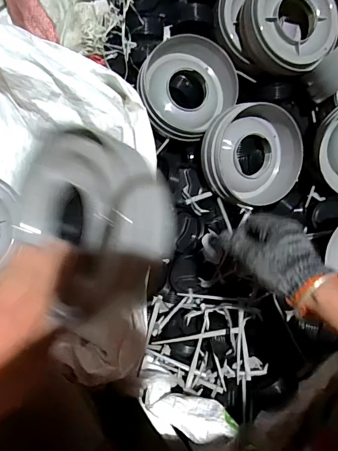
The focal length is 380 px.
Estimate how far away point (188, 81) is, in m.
0.582
